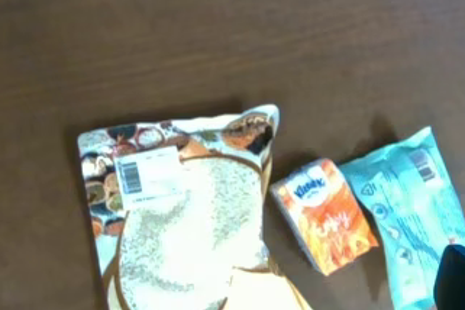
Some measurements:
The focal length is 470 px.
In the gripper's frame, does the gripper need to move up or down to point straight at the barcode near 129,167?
It's down.

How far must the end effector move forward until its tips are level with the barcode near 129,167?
Around 23.1 centimetres forward.

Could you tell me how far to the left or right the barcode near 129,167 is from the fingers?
It's 5.8 centimetres left.

